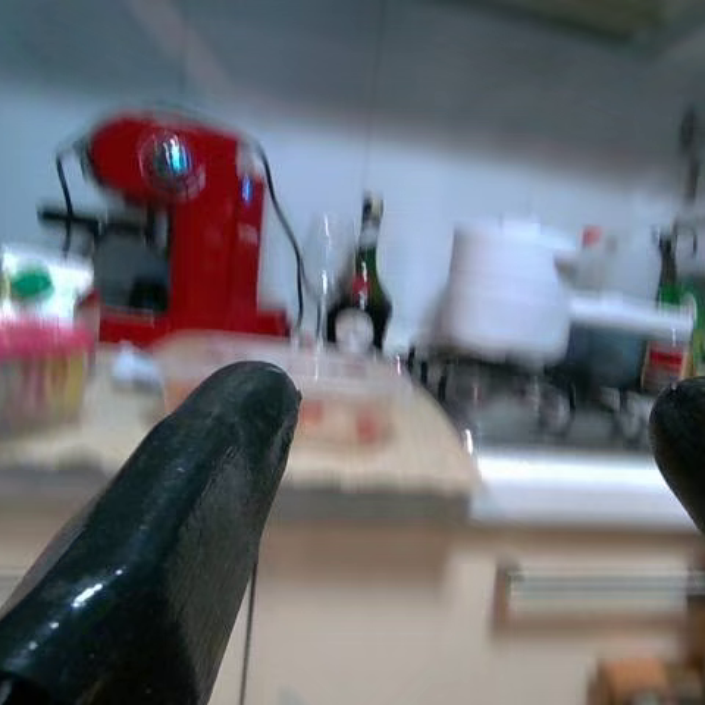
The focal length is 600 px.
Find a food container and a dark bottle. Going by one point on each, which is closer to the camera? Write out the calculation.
Food container: at (25, 367), depth ≈ 36.2 cm
Dark bottle: at (362, 312), depth ≈ 86.9 cm
Depths: 36.2 < 86.9
Closer: food container
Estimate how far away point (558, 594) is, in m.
0.490
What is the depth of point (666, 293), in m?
0.921
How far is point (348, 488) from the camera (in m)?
0.404
